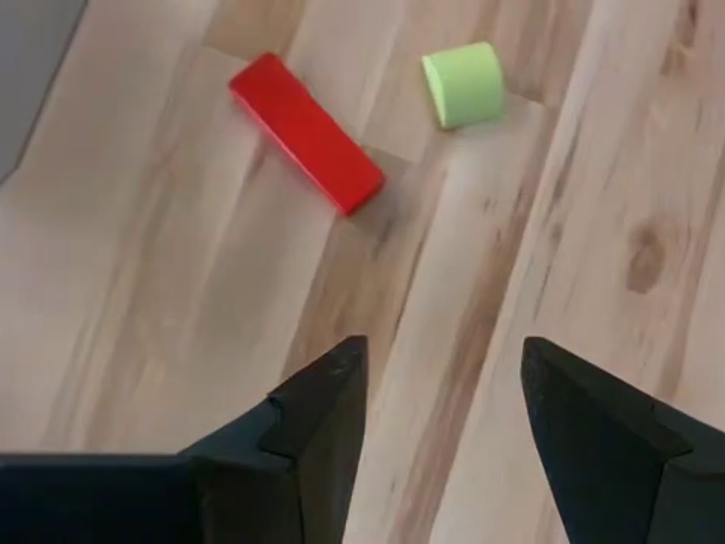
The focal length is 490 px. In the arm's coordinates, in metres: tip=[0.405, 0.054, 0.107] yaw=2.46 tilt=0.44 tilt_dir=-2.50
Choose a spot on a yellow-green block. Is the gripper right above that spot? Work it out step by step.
Yellow-green block: pixel (464, 76)
Spot straight below the gripper: (404, 337)
Error right in the picture ≈ 0.025 m
Error up in the picture ≈ 0.115 m
Picture right, in the arm's axes = (cos(yaw), sin(yaw)) = (cos(2.46), sin(2.46)) = (-0.777, 0.630)
Picture up, in the arm's axes = (-sin(yaw), cos(yaw)) = (-0.630, -0.777)
Move = error right × picture right + error up × picture up = 0.025 × (-0.777, 0.630) + 0.115 × (-0.630, -0.777) = (-0.092, -0.074) m
New position = tip + move = (0.405, 0.054) + (-0.092, -0.074) = (0.313, -0.020) m
Distance to move = √((-0.092)² + (-0.074)²) = 0.118 m
Lined up (within 0.02 m)? 0.118 ≥ 0.02, so no
